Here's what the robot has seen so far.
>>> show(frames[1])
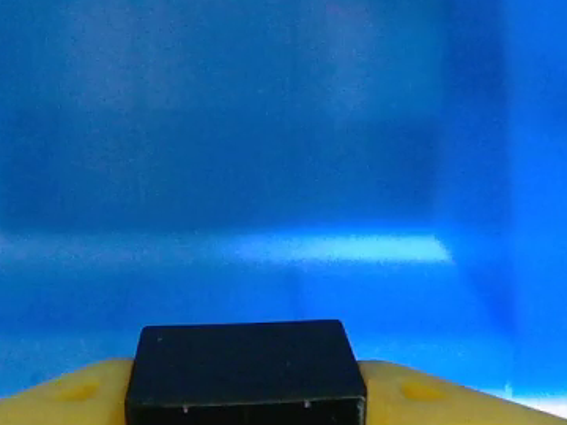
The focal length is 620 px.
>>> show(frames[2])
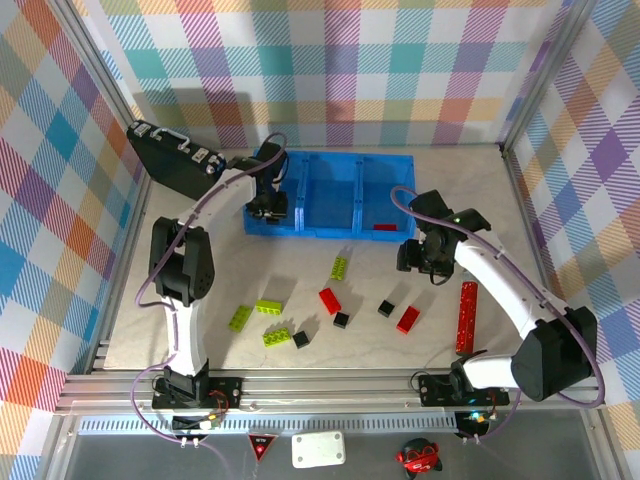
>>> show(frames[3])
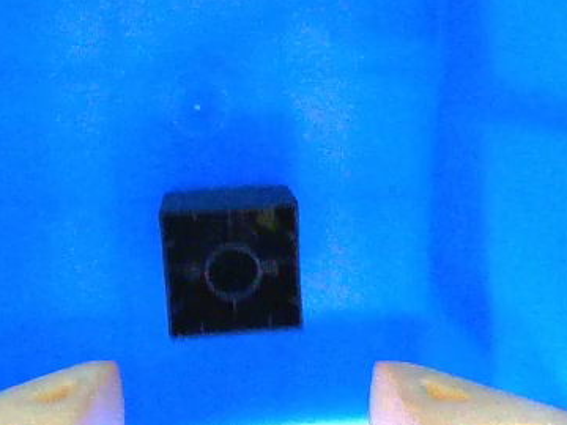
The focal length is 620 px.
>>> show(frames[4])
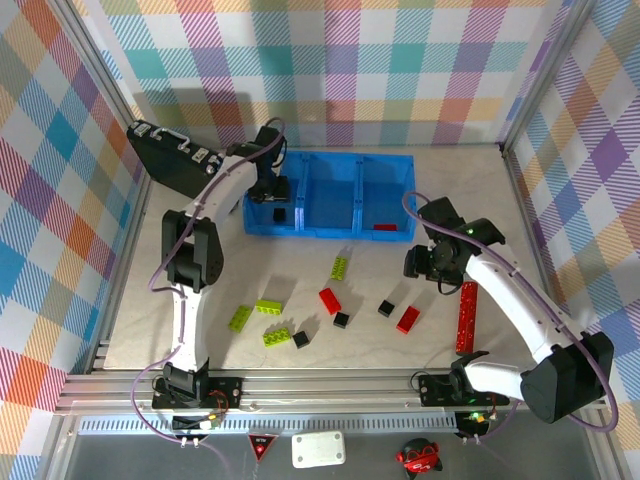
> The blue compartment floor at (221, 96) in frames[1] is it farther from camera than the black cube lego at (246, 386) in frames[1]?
Yes
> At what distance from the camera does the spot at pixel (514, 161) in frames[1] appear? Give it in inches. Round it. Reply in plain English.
That's 5 inches.
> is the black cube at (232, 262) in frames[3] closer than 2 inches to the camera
No
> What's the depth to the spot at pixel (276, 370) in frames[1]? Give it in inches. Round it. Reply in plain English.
Roughly 3 inches from the viewpoint.
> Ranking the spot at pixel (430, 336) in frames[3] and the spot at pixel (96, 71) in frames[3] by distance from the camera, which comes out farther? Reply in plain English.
The spot at pixel (430, 336) in frames[3] is further away.
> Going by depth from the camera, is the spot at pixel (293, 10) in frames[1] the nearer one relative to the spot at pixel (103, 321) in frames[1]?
No
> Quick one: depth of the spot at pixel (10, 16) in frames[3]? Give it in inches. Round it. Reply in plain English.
Close to 6 inches.
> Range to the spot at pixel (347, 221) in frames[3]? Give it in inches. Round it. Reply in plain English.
It's 7 inches away.
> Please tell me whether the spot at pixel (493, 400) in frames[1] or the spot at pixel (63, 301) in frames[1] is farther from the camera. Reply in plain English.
The spot at pixel (63, 301) in frames[1] sits farther back.
